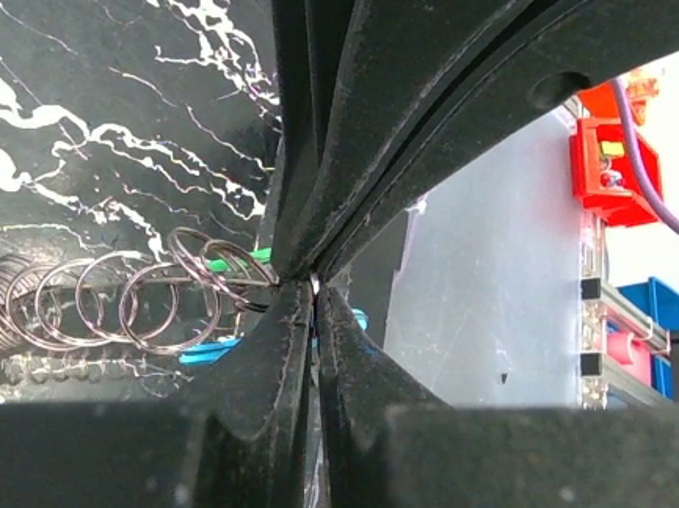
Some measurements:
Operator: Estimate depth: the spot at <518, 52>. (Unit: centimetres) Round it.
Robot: 9 centimetres
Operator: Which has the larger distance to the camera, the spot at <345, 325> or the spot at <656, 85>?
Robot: the spot at <656, 85>
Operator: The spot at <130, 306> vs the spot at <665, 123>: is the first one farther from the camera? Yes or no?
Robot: no
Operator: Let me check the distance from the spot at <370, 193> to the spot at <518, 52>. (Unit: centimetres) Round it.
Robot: 4 centimetres
